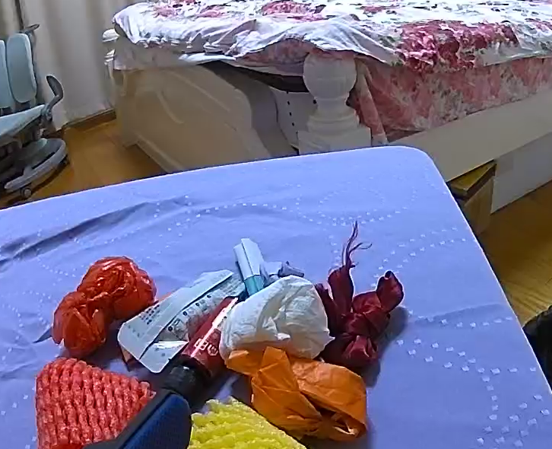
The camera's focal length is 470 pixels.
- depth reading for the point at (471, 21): 981 mm
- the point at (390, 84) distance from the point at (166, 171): 1332 mm
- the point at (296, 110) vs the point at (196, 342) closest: the point at (196, 342)
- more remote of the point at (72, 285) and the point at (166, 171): the point at (166, 171)
